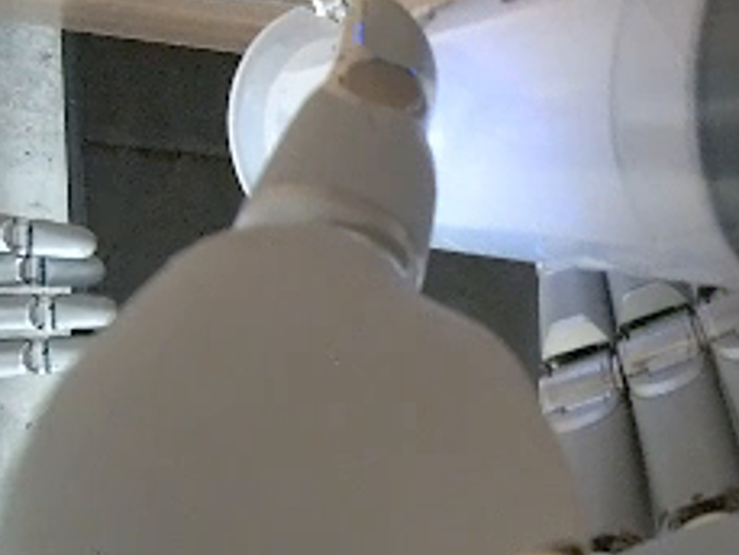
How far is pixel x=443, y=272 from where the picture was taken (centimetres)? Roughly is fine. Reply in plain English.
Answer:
In camera coordinates, pixel x=443, y=272 has a depth of 71 cm.
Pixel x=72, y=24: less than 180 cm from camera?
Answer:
Yes
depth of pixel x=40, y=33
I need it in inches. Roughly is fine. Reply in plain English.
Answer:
From the lens, pixel x=40, y=33 is about 41 in away.
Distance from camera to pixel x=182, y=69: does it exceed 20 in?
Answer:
Yes
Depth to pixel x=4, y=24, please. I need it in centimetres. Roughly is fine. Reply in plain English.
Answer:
In camera coordinates, pixel x=4, y=24 has a depth of 101 cm.
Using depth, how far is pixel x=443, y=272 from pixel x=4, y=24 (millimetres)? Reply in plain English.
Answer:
A straight line from pixel x=443, y=272 to pixel x=4, y=24 would be 597 mm long.
